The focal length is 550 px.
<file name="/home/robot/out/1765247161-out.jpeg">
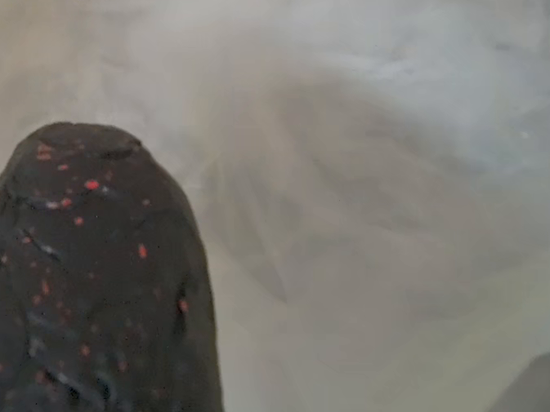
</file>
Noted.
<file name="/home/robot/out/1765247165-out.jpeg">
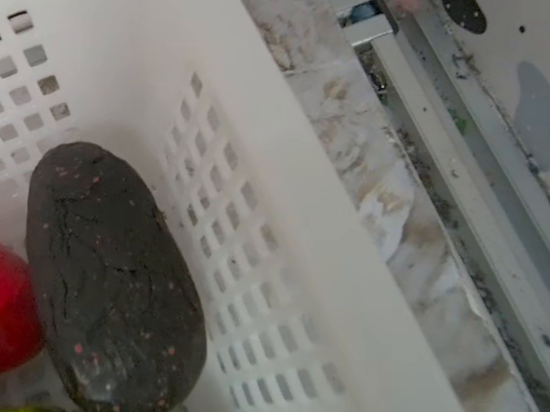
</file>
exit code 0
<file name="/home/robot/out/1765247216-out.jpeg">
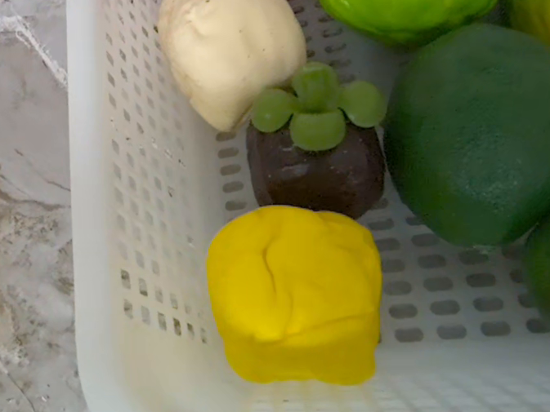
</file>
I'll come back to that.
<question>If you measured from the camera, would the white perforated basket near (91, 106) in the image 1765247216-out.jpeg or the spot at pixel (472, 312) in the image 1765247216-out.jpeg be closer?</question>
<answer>white perforated basket near (91, 106) in the image 1765247216-out.jpeg</answer>
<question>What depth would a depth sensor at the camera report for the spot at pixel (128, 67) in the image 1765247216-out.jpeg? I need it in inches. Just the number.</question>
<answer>9.7</answer>
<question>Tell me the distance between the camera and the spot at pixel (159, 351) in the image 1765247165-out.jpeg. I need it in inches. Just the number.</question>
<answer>6.5</answer>
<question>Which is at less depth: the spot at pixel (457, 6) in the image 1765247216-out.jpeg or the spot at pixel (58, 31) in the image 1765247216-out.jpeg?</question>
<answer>spot at pixel (457, 6) in the image 1765247216-out.jpeg</answer>
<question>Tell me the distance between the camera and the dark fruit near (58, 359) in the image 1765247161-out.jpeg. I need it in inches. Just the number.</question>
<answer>2.8</answer>
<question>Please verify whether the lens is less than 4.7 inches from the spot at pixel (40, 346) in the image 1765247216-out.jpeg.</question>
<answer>no</answer>
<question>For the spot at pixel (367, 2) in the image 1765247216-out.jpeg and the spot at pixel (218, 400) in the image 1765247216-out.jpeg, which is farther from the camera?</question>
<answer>spot at pixel (367, 2) in the image 1765247216-out.jpeg</answer>
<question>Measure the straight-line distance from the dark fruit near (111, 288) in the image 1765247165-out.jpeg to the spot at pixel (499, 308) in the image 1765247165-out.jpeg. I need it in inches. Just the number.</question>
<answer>6.3</answer>
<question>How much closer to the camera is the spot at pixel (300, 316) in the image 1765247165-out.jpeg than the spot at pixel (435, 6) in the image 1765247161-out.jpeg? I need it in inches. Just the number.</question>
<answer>2.9</answer>
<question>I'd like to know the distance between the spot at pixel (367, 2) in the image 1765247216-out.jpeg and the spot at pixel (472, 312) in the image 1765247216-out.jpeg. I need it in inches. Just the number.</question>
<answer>5.3</answer>
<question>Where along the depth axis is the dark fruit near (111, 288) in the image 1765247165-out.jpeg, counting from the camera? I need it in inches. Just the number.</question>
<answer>6.4</answer>
